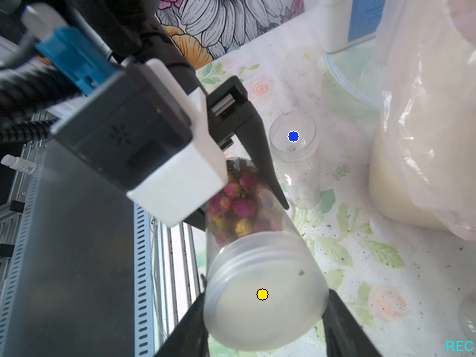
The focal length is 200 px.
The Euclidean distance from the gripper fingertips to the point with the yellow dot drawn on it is 0.020 m.
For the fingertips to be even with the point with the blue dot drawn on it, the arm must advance 0.147 m.
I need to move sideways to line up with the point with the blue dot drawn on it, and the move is 0.028 m to the right.
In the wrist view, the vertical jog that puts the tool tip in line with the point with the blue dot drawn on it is 0.038 m up.
